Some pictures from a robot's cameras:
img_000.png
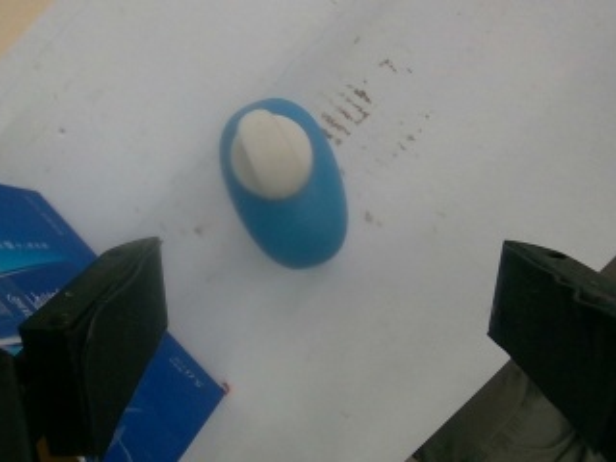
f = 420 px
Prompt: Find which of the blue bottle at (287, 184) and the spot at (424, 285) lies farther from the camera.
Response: the spot at (424, 285)

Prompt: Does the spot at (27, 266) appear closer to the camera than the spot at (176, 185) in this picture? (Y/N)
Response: Y

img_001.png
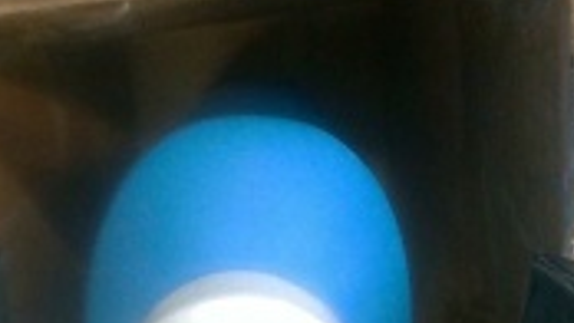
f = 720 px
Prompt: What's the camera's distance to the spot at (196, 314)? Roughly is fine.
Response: about 85 millimetres

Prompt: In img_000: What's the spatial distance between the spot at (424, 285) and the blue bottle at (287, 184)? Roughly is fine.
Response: about 222 millimetres

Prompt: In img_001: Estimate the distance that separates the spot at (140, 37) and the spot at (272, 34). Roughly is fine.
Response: about 48 millimetres

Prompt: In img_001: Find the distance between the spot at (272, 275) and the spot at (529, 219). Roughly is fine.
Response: about 51 millimetres

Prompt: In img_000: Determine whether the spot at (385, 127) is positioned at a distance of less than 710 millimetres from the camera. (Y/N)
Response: Y

